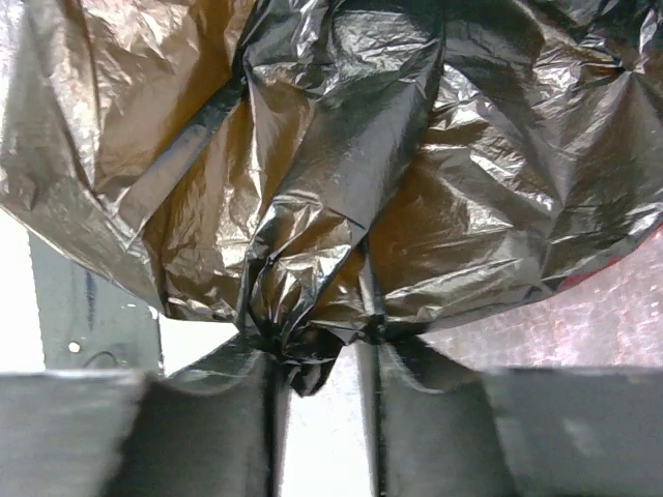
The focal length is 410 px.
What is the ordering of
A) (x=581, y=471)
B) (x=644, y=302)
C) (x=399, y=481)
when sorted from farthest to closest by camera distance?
(x=644, y=302) > (x=399, y=481) > (x=581, y=471)

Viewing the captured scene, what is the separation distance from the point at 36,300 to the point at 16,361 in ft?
0.207

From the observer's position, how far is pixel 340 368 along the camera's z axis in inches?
13.58

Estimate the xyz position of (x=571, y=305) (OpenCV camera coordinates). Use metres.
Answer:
(0.195, 0.045, 0.325)

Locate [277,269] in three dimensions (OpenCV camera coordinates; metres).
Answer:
(-0.014, 0.005, 0.109)

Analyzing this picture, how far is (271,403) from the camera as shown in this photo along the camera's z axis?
83mm

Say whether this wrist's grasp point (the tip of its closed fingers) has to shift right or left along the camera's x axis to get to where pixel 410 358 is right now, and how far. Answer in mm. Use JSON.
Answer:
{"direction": "right", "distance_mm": 19}

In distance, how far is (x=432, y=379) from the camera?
0.071m

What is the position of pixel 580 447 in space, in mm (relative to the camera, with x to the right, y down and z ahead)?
(19, 15, 30)

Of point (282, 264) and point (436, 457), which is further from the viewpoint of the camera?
point (282, 264)

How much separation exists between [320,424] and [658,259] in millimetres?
305

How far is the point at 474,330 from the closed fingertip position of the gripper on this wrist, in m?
0.226

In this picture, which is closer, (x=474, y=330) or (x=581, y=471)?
(x=581, y=471)

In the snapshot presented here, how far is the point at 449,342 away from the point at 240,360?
283 mm

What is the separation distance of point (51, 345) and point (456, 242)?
39.0cm

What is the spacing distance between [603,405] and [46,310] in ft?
1.430

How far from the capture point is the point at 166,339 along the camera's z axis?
0.359m

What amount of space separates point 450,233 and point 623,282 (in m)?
0.279

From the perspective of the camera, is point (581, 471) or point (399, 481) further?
point (399, 481)

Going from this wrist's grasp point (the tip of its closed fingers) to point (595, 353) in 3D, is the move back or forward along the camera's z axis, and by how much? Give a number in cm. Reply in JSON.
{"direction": "forward", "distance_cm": 17.6}

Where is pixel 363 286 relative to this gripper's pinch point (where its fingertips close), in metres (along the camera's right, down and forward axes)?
(0.011, -0.008, -0.037)

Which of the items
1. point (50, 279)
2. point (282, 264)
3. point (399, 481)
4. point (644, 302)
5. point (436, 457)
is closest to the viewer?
point (436, 457)

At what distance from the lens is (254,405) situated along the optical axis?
0.066m

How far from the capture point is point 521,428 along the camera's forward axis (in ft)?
0.102

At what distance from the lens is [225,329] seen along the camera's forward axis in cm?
35.3

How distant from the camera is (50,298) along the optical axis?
363mm

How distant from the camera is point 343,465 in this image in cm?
35.1
